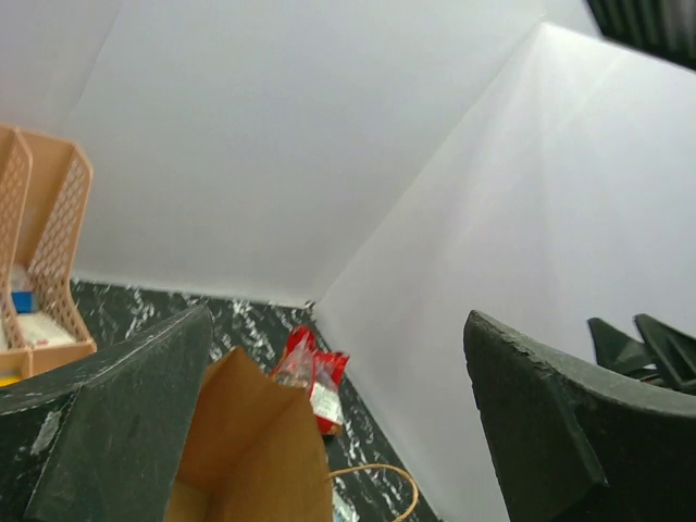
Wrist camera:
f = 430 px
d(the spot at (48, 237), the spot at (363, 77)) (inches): 26.4
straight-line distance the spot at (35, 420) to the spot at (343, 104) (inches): 36.5
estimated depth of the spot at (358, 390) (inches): 43.1
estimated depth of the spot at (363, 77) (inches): 35.3
